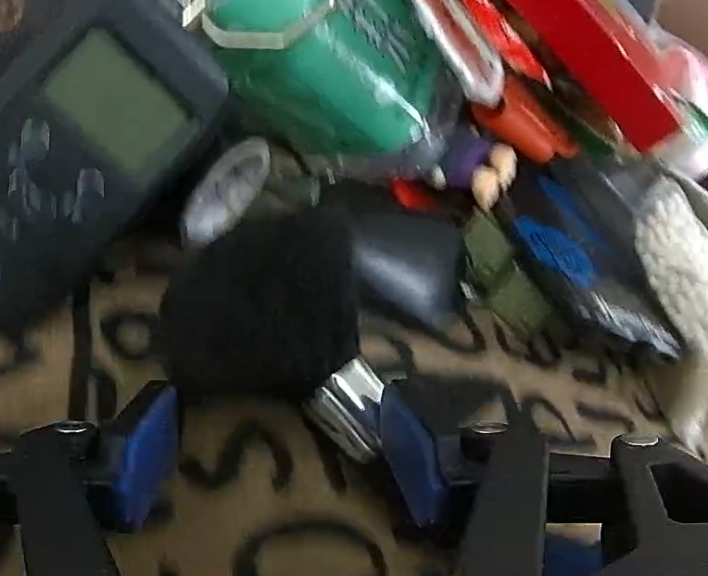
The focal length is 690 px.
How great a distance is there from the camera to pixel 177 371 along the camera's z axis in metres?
0.152

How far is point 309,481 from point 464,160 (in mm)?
125

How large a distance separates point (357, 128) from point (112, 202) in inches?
3.17

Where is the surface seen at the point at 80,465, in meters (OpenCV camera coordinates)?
(-0.040, 0.027, 0.095)

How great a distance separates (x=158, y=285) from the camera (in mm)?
182

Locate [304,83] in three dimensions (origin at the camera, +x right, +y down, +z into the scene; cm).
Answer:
(-1.3, -5.6, 18.4)

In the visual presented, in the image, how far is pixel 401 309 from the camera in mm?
215

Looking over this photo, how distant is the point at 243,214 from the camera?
0.212 m

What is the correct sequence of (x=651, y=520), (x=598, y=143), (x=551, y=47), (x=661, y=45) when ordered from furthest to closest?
(x=661, y=45), (x=598, y=143), (x=551, y=47), (x=651, y=520)

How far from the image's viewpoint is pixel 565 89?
25.6 cm

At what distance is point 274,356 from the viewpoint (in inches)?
6.05

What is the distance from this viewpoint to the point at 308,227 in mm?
156

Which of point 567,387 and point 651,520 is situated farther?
point 567,387

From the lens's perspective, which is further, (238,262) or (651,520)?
(238,262)

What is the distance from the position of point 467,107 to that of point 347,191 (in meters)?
0.058

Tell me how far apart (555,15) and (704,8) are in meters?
0.264

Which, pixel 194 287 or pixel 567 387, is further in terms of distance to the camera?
pixel 567 387

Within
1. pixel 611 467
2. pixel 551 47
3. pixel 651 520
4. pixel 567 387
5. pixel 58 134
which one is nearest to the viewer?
pixel 651 520

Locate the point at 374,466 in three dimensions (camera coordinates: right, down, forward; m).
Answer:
(0.006, 0.049, 0.185)

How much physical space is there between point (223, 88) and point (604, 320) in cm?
13.2

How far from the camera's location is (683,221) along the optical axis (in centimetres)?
25.0

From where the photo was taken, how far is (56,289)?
152 mm

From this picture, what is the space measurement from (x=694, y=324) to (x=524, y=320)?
0.064m
